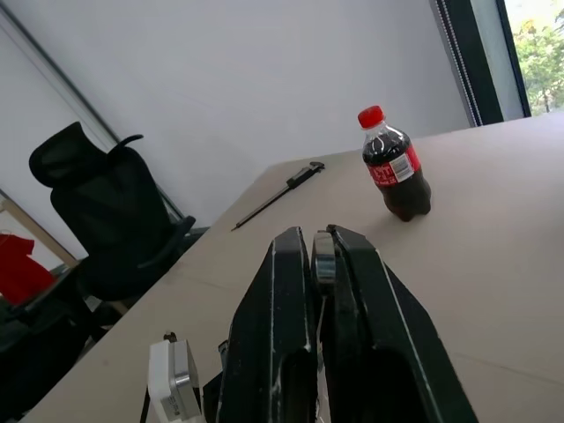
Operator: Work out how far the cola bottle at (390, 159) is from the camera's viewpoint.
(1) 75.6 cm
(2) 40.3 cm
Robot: 2
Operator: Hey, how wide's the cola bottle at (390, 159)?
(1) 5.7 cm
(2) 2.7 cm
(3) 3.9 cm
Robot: 1
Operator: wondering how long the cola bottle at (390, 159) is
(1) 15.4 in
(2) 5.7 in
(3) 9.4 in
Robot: 2
